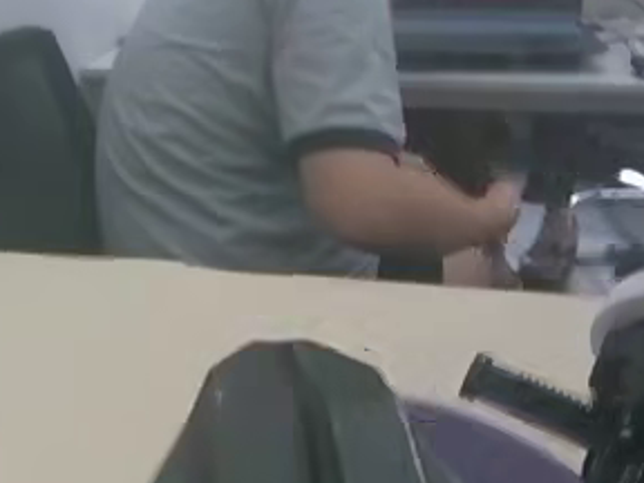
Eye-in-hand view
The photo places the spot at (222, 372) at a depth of three inches.
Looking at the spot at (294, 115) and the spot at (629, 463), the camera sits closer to the spot at (629, 463).
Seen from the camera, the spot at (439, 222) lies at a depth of thirty-five inches.
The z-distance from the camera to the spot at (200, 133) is thirty-seven inches.
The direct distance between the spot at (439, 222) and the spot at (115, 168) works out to fourteen inches.
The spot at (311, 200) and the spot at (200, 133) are six inches apart.
